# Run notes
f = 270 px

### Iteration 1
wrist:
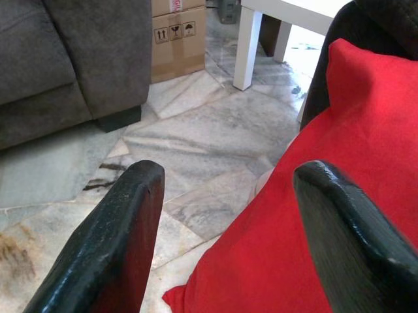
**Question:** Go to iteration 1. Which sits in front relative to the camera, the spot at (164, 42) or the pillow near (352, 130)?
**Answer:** pillow near (352, 130)

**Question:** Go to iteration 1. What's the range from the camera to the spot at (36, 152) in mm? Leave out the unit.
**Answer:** 750


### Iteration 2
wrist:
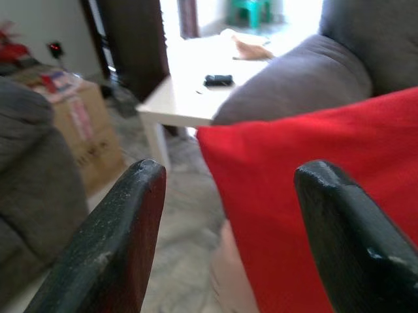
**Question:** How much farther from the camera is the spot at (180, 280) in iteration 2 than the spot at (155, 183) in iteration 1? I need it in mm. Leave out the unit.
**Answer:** 727

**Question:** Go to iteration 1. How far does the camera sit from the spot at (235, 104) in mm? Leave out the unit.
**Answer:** 903

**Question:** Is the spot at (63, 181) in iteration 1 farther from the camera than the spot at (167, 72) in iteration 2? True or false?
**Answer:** False.

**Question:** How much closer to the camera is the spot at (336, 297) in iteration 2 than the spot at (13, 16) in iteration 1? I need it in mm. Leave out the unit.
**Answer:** 401

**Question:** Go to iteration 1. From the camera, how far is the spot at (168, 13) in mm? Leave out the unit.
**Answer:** 812

